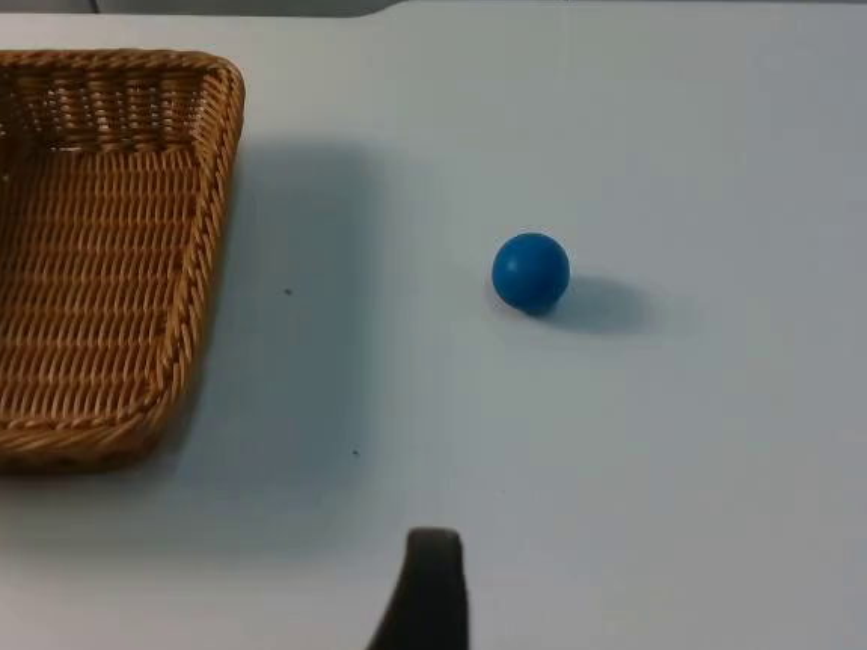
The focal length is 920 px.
After a horizontal flip of this frame, like a selfie preview, where would the basket at x=55, y=263 appear: right or left?
Right

Which way should the gripper drift, left or right, to steer clear of the basket at x=55, y=263?
Right

